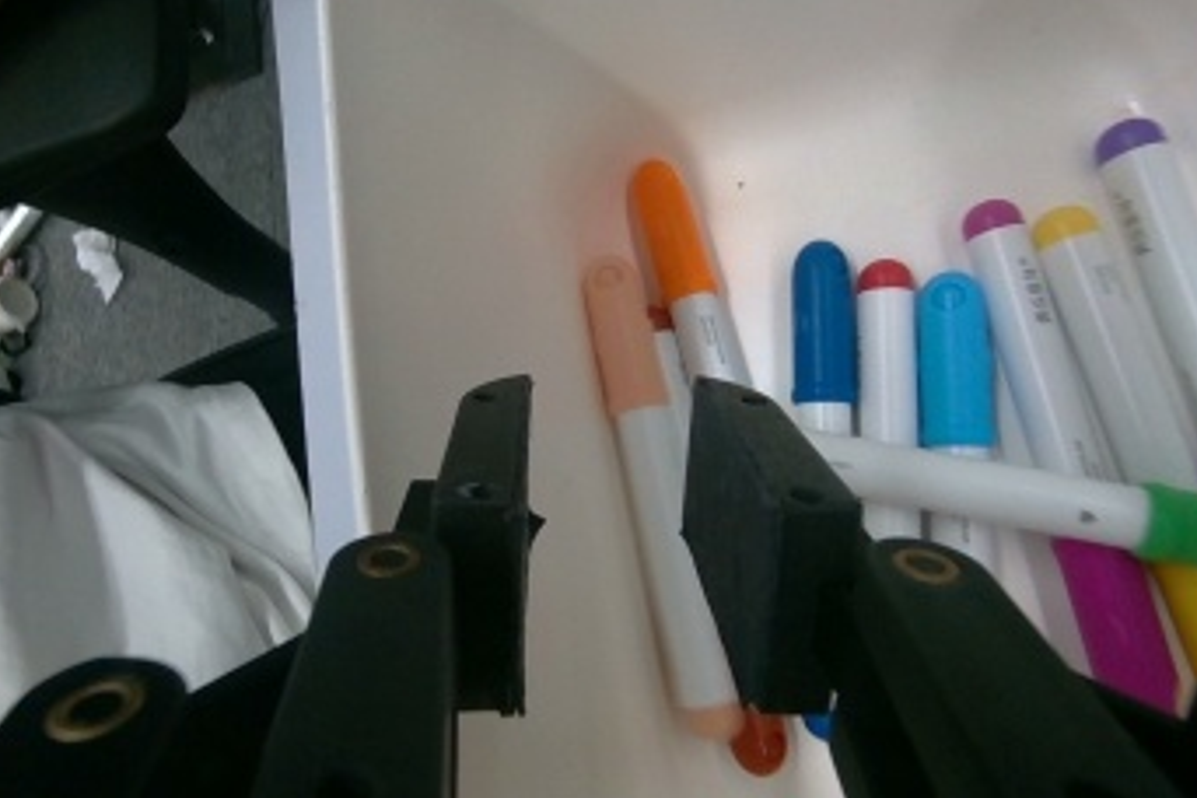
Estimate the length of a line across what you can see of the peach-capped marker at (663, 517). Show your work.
Real size ≈ 13.4 cm
Edge pixels: (607, 261), (712, 736)
Apparent size = √((712 - 607)² + (736 - 261)²) = 486 px
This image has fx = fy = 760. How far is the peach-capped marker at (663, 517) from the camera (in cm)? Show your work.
Distance = focal length × real size / apparent size = 760 × 13.4 / 486 = 21.0 cm
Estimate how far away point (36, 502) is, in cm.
34.9
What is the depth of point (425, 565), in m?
0.068
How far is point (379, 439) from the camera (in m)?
0.113
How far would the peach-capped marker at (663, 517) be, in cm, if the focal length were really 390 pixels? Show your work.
Distance = focal length × real size / apparent size = 390 × 13.4 / 486 = 10.8 cm
